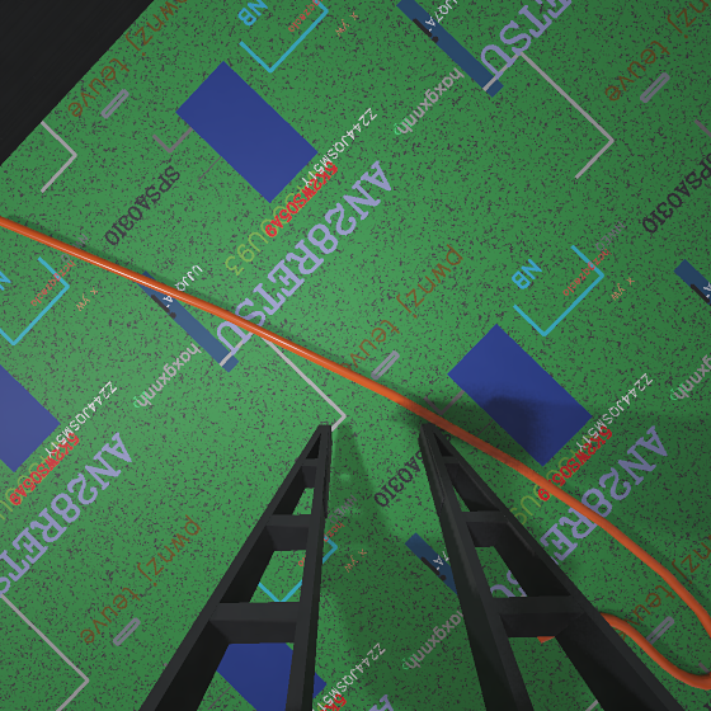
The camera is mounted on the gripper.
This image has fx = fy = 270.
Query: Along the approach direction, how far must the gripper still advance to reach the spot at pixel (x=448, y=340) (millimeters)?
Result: 40 mm
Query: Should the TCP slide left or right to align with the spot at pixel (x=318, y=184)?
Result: left
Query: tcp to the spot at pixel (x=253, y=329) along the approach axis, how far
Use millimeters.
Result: 42 mm
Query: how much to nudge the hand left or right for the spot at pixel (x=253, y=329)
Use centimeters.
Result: 6.1 cm to the left
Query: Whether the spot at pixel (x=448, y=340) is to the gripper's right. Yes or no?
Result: yes
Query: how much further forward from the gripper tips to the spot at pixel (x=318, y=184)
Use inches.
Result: 3.3 in
